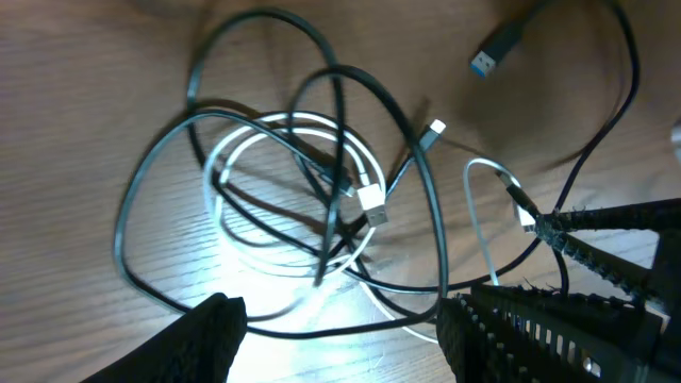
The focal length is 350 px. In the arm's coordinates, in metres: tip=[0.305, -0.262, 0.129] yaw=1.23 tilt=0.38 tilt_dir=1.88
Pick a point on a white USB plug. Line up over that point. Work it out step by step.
White USB plug: pixel (371, 199)
Where the gripper would land: (276, 197)
Offset right in the picture ≈ 0.064 m
Offset up in the picture ≈ -0.004 m
Picture right, in the arm's axes = (cos(yaw), sin(yaw)) = (cos(1.23), sin(1.23)) = (0.334, 0.942)
Picture up, in the arm's axes = (-sin(yaw), cos(yaw)) = (-0.942, 0.334)
Move = offset right * picture right + offset up * picture up = 0.064 * (0.334, 0.942) + (-0.004) * (-0.942, 0.334) = (0.025, 0.059) m
Target = tip + move = (0.305, -0.262) + (0.025, 0.059) = (0.330, -0.203) m
Length of the move = sqrt(0.025^2 + 0.059^2) = 0.064 m
Lined up already (within 0.02 m)? 0.064 >= 0.02, so no
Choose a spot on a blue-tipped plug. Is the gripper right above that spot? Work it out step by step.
Blue-tipped plug: pixel (497, 53)
Where the gripper would land: (276, 197)
Offset right in the picture ≈ 0.154 m
Offset up in the picture ≈ 0.095 m
Picture right, in the arm's axes = (cos(yaw), sin(yaw)) = (cos(1.23), sin(1.23)) = (0.334, 0.942)
Picture up, in the arm's axes = (-sin(yaw), cos(yaw)) = (-0.942, 0.334)
Move = offset right * picture right + offset up * picture up = 0.154 * (0.334, 0.942) + 0.095 * (-0.942, 0.334) = (-0.038, 0.177) m
Target = tip + move = (0.305, -0.262) + (-0.038, 0.177) = (0.267, -0.085) m
Length of the move = sqrt((-0.038)^2 + 0.177^2) = 0.181 m
Lined up (within 0.02 m)? 0.181 >= 0.02, so no
